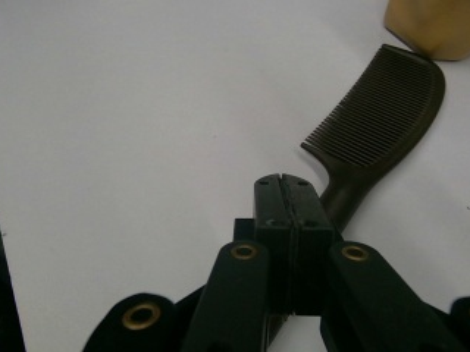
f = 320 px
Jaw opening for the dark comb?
about 5 centimeters

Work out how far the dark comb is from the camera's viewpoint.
about 19 centimeters

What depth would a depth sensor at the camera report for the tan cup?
about 19 centimeters

